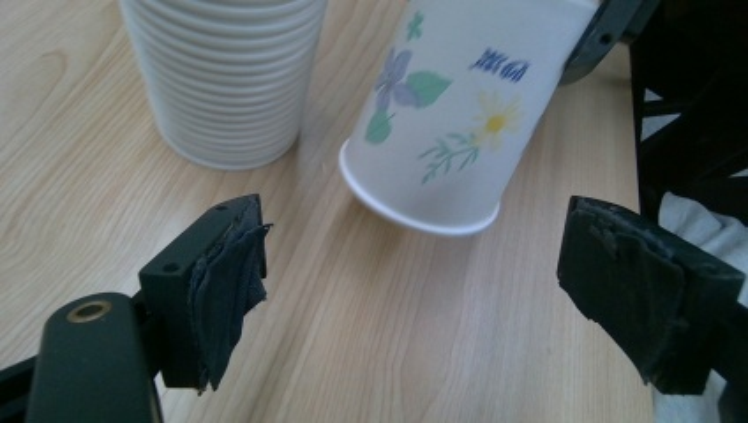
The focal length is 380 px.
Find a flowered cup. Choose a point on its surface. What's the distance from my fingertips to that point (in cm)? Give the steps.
Where the fingertips would meet: at (406, 237), depth: about 11.4 cm
Flowered cup: at (466, 83), depth: about 11.9 cm
Ahead = object depth - fingertip depth = 11.9 - 11.4 = 0.5 cm
Right of the fingertips: about 1.9 cm
Down from the fingertips: about -4.7 cm
Total distance = sqrt(ahead^2 + right^2 + down^2) = sqrt(0.5^2 + 1.9^2 + (-4.7)^2) = 5.1 cm
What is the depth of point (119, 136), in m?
0.180
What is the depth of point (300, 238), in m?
0.183
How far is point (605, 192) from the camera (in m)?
0.264
